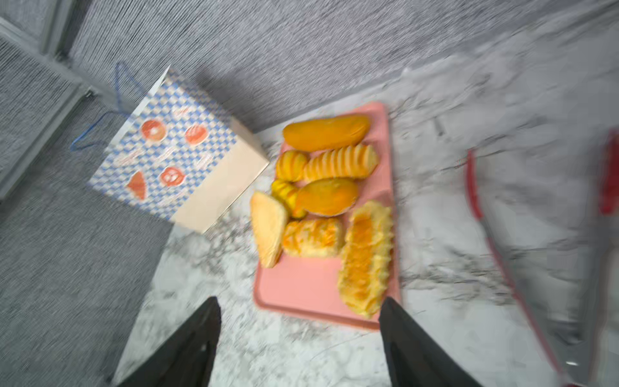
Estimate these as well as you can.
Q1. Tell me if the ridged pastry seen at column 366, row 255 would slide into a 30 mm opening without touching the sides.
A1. nope

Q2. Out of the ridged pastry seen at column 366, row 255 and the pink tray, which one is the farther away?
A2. pink tray

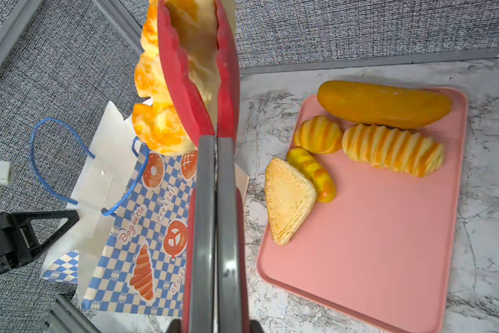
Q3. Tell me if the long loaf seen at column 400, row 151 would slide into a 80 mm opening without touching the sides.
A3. yep

